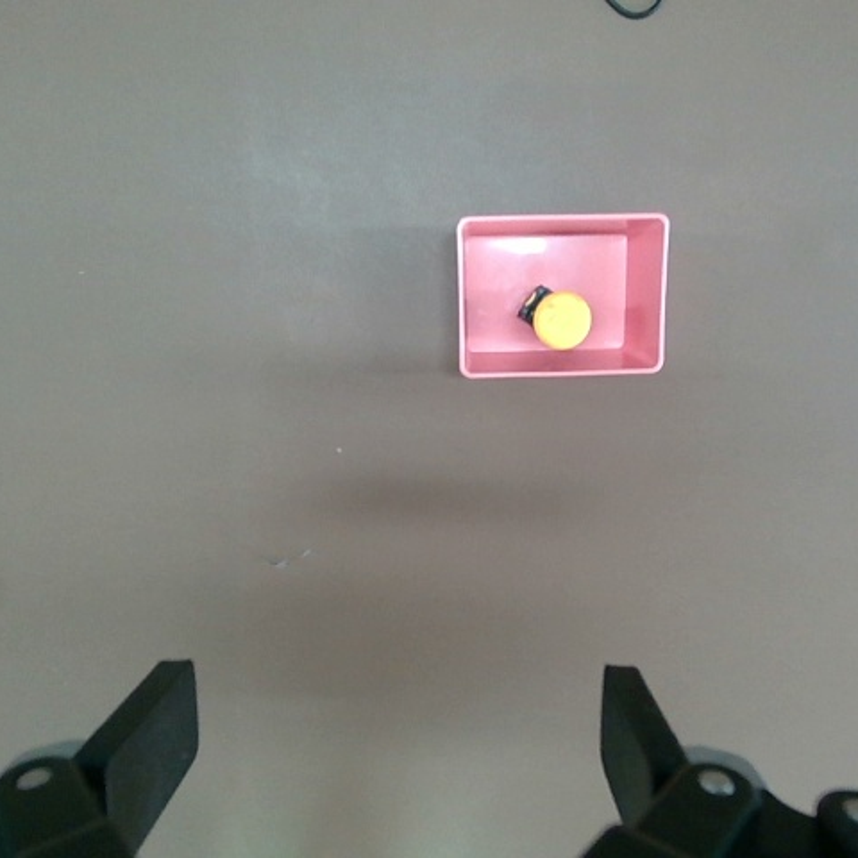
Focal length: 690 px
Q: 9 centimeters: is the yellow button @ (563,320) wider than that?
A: No.
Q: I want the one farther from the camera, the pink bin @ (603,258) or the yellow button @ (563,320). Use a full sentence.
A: Seen from the camera, of the pink bin @ (603,258) and the yellow button @ (563,320) the further one is the pink bin.
